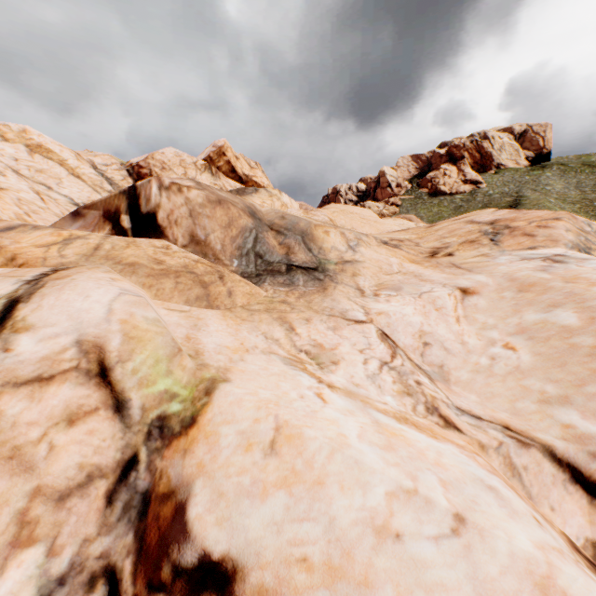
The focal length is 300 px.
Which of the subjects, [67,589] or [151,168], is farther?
[151,168]

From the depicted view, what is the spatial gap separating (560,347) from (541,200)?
62665mm

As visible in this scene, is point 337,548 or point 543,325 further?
point 543,325

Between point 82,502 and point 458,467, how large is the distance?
484 centimetres

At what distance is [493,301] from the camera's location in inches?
354

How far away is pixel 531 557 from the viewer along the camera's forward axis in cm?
272

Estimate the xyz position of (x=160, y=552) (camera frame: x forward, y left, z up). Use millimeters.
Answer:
(3475, 1602, -2970)

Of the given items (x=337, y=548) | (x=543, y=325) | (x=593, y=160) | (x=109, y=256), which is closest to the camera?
(x=337, y=548)

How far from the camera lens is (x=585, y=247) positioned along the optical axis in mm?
11094

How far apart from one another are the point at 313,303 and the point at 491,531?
21.4ft

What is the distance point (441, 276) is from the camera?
34.4 feet

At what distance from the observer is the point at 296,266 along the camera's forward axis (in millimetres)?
10617

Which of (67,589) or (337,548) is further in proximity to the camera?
(67,589)

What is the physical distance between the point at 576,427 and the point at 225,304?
814cm

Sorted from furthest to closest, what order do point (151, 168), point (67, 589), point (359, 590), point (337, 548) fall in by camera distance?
point (151, 168), point (67, 589), point (337, 548), point (359, 590)

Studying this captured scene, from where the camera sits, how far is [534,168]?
7225 centimetres

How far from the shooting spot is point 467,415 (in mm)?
5793

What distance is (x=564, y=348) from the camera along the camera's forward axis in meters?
6.72

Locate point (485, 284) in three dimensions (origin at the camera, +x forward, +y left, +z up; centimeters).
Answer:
(954, -601, 43)

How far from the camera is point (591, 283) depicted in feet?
26.2

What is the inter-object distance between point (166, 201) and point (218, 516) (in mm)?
9033

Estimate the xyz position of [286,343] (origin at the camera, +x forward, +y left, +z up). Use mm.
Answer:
(7238, 283, -1097)

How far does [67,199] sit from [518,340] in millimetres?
20766
